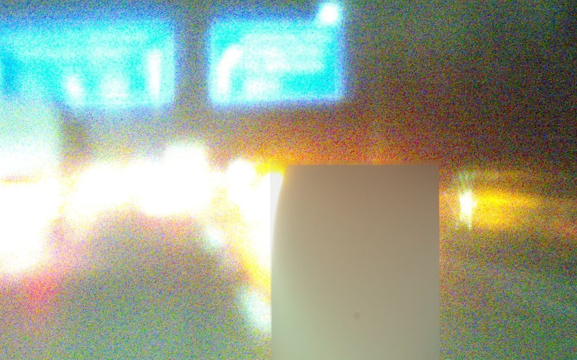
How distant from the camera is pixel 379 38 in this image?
77663mm

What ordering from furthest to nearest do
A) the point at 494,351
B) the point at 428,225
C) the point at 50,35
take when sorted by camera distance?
1. the point at 50,35
2. the point at 428,225
3. the point at 494,351

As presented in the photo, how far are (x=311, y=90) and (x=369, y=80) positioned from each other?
108 inches

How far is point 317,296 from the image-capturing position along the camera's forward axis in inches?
3061

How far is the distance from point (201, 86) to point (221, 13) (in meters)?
3.51

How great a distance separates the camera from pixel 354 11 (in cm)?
7772

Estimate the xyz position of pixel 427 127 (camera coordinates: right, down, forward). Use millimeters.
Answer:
(6464, -2433, 77670)

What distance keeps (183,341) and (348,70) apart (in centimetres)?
6217

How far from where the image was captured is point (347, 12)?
7779cm

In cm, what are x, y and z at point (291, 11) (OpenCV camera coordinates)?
(14, -781, 7750)

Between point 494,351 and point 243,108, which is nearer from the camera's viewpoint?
point 494,351

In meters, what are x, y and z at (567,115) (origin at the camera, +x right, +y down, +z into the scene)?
(5.38, -1.25, 32.29)

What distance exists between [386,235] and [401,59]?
4751 cm

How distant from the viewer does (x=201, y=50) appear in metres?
77.3

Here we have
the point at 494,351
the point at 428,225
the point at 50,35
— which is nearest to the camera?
the point at 494,351

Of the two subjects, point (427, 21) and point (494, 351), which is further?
point (427, 21)

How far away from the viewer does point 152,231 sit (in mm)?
77303

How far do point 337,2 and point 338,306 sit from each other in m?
14.1

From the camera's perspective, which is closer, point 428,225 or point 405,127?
point 428,225

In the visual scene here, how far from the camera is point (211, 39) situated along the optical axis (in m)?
77.3

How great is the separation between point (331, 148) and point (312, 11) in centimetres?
641

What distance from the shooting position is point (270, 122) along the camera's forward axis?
77567mm

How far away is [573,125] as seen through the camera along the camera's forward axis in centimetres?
3217
